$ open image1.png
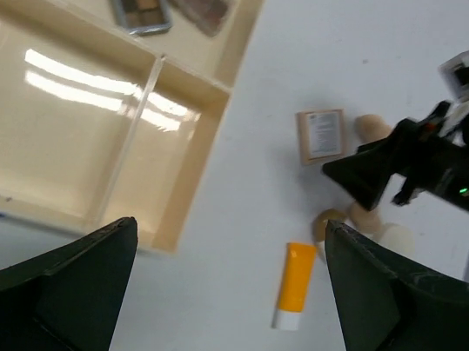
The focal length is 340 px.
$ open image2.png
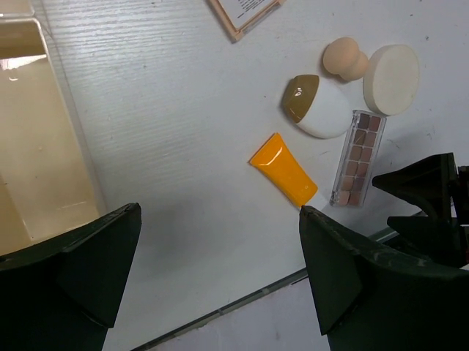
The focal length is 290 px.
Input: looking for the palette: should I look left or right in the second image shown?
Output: Right
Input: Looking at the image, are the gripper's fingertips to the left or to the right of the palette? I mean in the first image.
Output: Right
